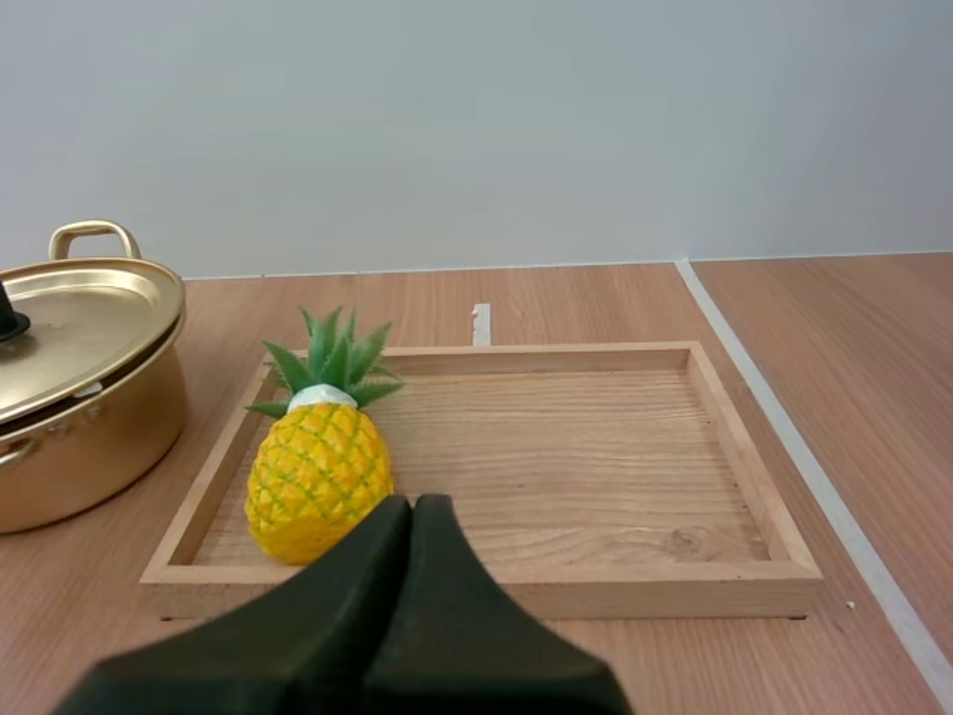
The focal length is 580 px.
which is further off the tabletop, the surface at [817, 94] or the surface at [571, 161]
the surface at [817, 94]
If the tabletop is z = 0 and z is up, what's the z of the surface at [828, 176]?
6.7 cm
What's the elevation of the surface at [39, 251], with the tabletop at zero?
3.3 cm
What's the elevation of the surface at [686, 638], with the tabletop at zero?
0.0 cm
